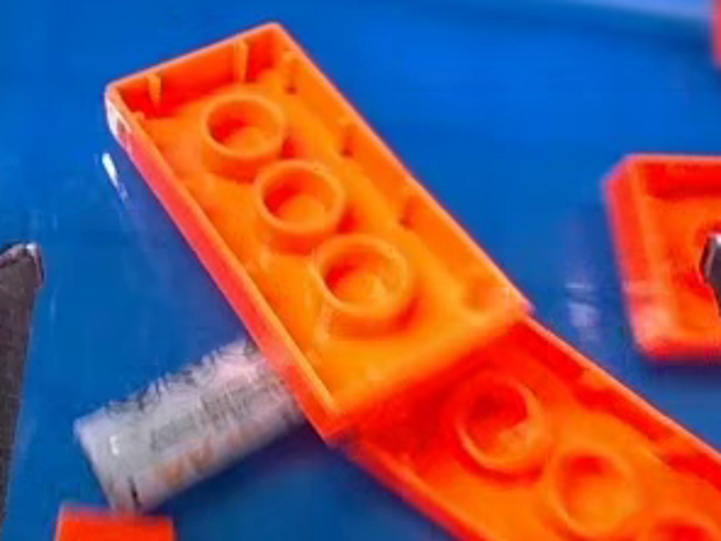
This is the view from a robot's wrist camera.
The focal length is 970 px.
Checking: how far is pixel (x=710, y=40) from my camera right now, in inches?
8.0 in

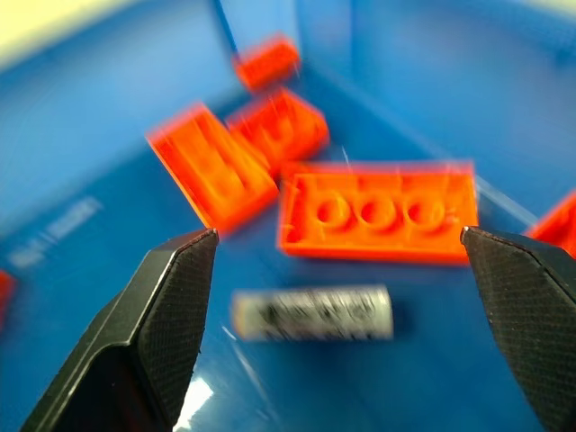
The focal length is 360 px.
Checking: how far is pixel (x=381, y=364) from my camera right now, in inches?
4.3 in

